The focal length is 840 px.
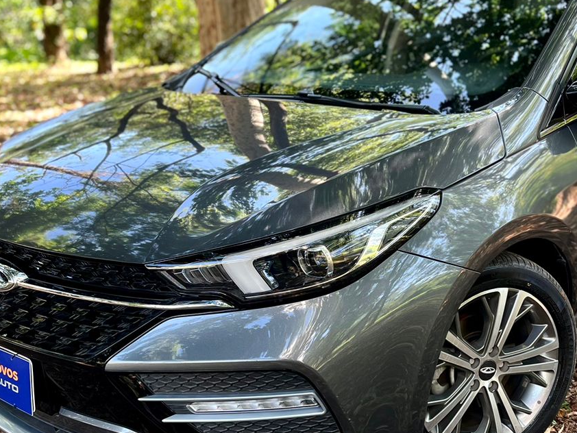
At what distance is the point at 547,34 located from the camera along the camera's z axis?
2.86 m

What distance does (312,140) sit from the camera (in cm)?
255

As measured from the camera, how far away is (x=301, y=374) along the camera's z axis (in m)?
2.06

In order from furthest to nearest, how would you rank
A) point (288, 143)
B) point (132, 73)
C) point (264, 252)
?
point (132, 73) > point (288, 143) > point (264, 252)

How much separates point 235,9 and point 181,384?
540 centimetres

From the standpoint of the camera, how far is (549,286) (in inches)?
103

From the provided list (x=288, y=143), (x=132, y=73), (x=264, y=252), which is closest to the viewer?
(x=264, y=252)

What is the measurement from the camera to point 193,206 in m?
2.25

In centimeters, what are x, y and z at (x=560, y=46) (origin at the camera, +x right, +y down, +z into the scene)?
(92, -58, 279)

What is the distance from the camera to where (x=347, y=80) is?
3121mm

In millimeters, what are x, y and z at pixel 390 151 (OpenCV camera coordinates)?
(287, -181, 2343)

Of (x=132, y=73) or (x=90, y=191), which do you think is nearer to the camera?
(x=90, y=191)

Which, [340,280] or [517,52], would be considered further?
[517,52]

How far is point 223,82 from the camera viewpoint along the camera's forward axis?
3.49m

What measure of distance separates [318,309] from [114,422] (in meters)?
0.63

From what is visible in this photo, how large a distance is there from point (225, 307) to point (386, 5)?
1.80 meters

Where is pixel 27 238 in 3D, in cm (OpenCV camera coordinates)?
(-69, 6, 234)

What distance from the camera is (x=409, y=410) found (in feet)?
7.36

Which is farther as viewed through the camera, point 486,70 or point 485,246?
point 486,70

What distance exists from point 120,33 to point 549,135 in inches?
715

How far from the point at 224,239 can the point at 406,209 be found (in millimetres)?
508

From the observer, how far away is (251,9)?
705 centimetres

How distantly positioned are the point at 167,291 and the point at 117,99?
1585mm
